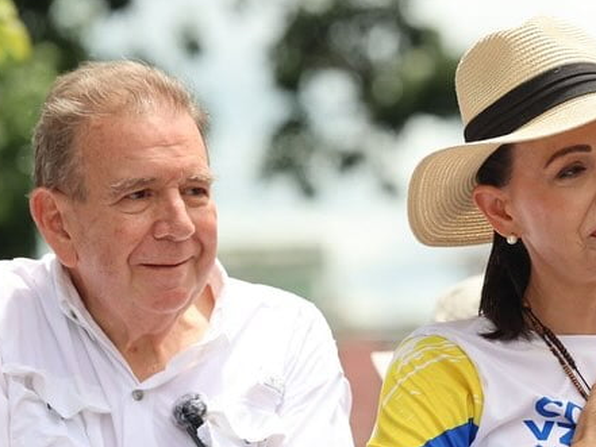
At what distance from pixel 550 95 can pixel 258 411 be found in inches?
34.3

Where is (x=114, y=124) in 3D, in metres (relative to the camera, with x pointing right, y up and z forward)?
(-0.32, 0.17, 6.17)

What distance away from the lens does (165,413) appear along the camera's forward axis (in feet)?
20.3

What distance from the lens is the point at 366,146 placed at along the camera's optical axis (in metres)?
27.3

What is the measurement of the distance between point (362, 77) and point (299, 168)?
1419 millimetres

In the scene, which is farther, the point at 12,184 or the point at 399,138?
the point at 399,138

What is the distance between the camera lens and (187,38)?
1031 inches

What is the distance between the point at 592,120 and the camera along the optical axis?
5589 mm

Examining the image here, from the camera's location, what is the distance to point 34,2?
24575mm

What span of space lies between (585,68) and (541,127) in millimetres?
261

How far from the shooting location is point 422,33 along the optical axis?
26.5 meters

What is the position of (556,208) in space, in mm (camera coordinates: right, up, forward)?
(412, 24, 5682)

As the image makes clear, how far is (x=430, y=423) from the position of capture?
18.3 ft

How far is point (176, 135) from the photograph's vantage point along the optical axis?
6191 millimetres

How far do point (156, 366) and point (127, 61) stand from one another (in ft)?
1.83

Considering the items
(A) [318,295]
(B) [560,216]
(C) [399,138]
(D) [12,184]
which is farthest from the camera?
(A) [318,295]

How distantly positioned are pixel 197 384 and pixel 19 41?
722 cm

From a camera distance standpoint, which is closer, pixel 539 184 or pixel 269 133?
pixel 539 184

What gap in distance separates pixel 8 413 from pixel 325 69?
21890mm

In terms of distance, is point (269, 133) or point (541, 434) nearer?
point (541, 434)

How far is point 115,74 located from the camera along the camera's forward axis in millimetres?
6314

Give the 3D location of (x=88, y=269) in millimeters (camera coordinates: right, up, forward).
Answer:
(-369, -81, 6279)

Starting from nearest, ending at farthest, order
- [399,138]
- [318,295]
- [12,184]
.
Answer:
1. [12,184]
2. [399,138]
3. [318,295]
